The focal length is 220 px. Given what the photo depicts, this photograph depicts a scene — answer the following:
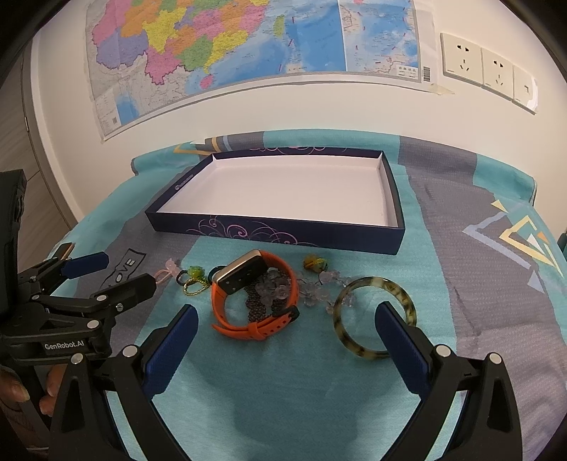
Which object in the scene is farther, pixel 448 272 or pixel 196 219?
pixel 196 219

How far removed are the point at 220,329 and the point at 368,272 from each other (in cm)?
12.5

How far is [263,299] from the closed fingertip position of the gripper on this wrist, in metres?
0.039

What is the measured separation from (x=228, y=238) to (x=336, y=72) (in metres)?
0.331

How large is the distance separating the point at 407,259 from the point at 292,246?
0.109 m

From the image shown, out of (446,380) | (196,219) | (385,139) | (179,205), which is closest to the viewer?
(446,380)

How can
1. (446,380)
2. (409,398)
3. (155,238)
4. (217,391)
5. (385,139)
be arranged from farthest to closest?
1. (385,139)
2. (155,238)
3. (217,391)
4. (409,398)
5. (446,380)

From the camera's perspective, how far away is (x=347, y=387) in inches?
4.31

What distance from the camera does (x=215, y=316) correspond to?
14.6 cm

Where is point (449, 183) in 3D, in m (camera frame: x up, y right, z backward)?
(0.094, 0.249, -0.251)

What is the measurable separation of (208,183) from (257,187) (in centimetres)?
9.8

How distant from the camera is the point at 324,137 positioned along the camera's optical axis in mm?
353

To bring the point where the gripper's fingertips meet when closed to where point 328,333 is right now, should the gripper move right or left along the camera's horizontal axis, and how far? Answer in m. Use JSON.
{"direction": "right", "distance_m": 0.029}

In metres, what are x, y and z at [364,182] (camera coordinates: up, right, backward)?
(0.087, 0.110, -0.277)

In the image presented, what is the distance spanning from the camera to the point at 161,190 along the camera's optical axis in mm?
350

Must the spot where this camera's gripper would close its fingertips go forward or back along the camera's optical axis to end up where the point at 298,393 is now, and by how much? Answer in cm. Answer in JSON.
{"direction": "back", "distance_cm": 1.8}

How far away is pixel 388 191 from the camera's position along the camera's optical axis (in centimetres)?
23.7

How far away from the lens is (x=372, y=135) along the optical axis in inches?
12.91

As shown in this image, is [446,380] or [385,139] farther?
[385,139]

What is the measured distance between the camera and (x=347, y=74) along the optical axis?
0.276m

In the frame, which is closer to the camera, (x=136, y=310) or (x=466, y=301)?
(x=466, y=301)

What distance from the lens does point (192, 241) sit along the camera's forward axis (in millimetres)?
233

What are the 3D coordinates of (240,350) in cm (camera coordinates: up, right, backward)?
(-7.3, -3.1, -13.8)

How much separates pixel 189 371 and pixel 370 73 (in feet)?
1.504

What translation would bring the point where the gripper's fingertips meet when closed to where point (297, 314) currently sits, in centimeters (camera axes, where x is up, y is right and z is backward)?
(-1.0, 0.8, -1.1)

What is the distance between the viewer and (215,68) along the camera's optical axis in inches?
12.35

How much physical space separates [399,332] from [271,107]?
0.414m
